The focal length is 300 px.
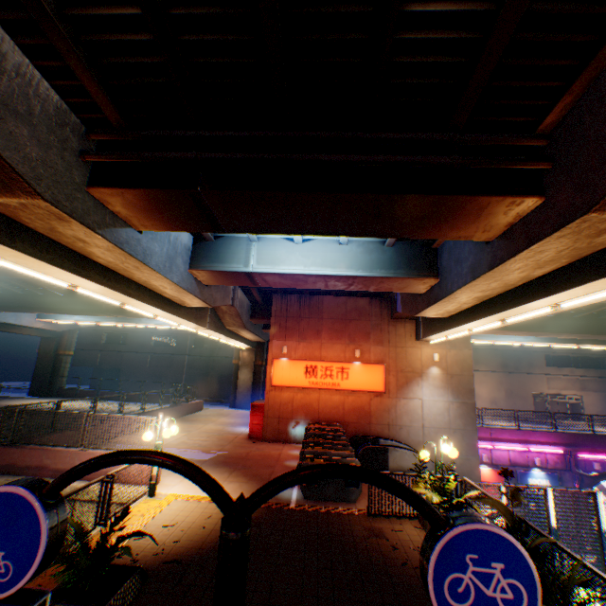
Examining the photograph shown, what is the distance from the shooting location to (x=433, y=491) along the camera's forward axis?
8.02 meters

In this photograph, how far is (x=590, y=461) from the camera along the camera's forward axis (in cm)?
2028

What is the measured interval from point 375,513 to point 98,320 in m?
30.0

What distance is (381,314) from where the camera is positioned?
18.9 m

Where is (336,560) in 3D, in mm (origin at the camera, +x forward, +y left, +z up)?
(6609, -733, -5608)

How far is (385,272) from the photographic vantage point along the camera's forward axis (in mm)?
11562

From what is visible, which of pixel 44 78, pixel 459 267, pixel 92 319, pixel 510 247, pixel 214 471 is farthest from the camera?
pixel 92 319

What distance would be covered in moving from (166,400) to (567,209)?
114 feet

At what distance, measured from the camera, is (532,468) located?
2038 cm

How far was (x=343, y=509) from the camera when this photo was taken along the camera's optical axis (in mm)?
9047

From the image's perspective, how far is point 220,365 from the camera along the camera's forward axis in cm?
4350

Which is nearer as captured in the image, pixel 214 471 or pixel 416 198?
pixel 416 198

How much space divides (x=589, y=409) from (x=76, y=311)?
59.5 m

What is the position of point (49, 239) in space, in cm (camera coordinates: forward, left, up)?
(739, 618, 156)

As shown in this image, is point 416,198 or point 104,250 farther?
point 104,250

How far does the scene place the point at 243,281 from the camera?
13.2 m

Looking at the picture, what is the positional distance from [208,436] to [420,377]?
12934mm

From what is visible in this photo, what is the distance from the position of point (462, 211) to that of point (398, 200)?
1.58 meters

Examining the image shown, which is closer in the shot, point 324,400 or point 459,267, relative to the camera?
point 459,267

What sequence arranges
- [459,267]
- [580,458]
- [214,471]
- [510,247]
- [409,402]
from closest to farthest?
[510,247], [459,267], [214,471], [409,402], [580,458]

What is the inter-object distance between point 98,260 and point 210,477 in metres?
9.29

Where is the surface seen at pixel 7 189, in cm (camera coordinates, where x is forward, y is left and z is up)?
(552, 539, 206)

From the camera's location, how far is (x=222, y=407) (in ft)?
103
